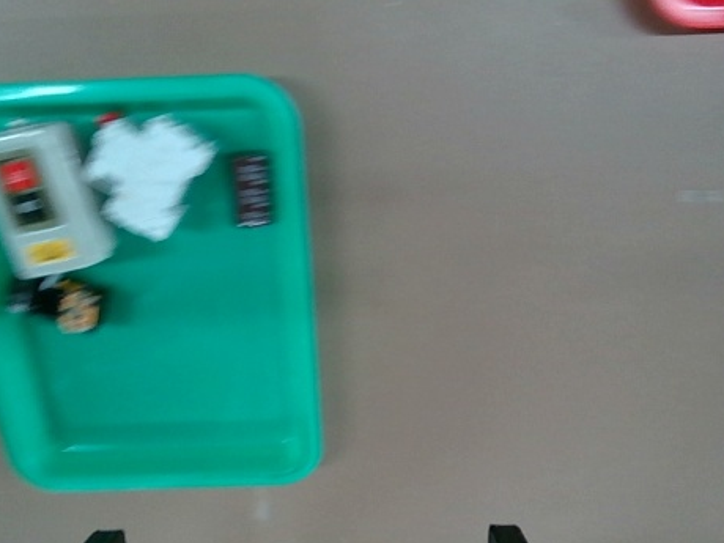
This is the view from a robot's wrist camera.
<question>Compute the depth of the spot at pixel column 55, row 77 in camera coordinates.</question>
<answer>About 42.9cm from the camera.</answer>
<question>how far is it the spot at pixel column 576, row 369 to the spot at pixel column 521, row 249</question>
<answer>roughly 12.2cm</answer>
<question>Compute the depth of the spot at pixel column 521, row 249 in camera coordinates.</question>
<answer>About 48.2cm from the camera.</answer>
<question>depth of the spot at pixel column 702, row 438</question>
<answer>Maybe 54.7cm.</answer>
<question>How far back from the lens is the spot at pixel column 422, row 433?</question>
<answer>That's 53.6cm.</answer>
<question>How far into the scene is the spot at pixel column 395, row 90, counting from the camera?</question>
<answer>Around 43.9cm.</answer>
